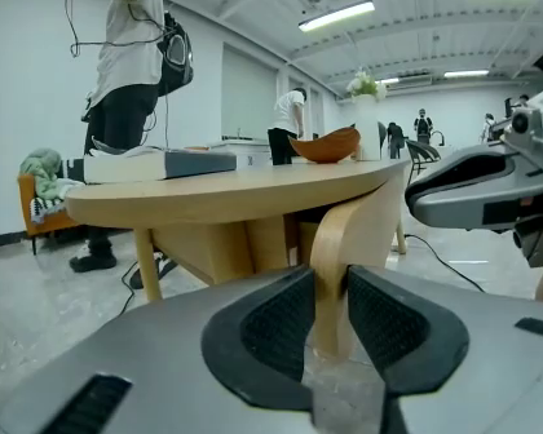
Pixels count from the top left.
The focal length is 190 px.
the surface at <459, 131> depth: 3.23 m
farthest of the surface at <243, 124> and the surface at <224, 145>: The surface at <243, 124>
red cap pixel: Not in the image
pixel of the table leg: <334, 231>
